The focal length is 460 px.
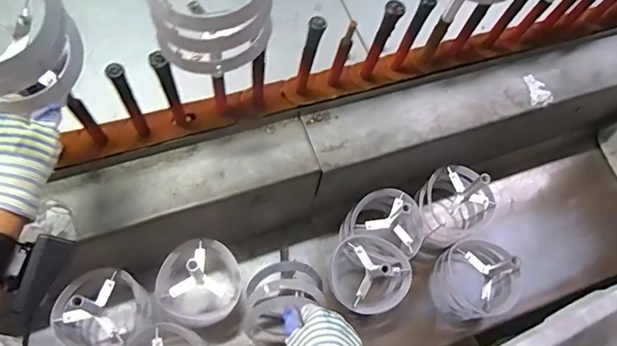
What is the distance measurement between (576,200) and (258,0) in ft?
2.571

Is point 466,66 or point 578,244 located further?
point 578,244

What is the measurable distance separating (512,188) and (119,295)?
28.72 inches

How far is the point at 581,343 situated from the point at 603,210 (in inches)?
10.30

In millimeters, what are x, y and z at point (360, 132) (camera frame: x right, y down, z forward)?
(75, -60, 674)

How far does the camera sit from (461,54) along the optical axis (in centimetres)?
72.5

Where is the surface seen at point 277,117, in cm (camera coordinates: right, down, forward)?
(-4.4, -7.9, 65.9)

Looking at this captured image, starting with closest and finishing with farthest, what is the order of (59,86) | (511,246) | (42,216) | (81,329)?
(59,86), (42,216), (81,329), (511,246)

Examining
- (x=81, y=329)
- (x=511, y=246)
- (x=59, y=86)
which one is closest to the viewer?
(x=59, y=86)

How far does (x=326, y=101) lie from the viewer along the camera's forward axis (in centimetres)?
66.4

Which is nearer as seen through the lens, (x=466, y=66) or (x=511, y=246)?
(x=466, y=66)

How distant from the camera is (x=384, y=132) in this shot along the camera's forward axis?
680 millimetres

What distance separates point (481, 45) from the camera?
735 mm

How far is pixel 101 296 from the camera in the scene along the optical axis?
0.620 m

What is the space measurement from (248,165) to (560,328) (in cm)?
49.9

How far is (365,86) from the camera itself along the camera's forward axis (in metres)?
0.686

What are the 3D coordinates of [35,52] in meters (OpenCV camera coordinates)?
(-0.194, -0.086, 0.330)

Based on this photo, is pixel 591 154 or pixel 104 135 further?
pixel 591 154

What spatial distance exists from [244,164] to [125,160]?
15.5 cm

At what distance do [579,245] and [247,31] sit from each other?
763mm

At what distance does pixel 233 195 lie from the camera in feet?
2.053

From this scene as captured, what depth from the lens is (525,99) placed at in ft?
2.429

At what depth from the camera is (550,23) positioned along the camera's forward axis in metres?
0.748
